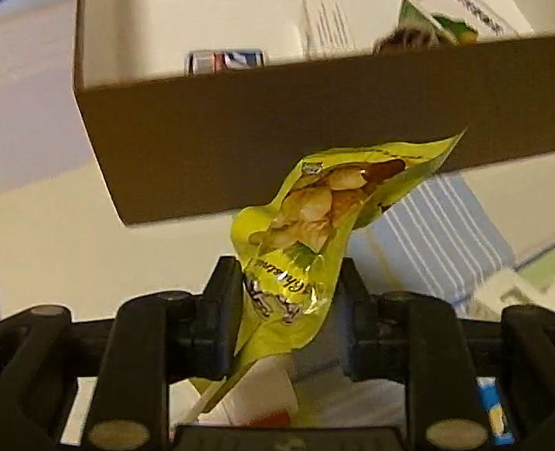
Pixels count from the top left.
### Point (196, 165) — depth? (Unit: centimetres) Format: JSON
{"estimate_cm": 29.2}

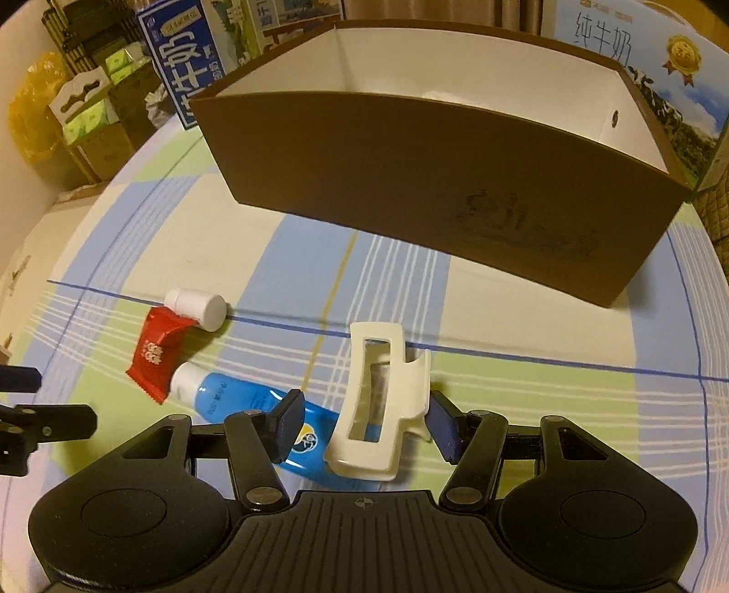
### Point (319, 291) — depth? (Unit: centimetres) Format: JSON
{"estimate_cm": 24.2}

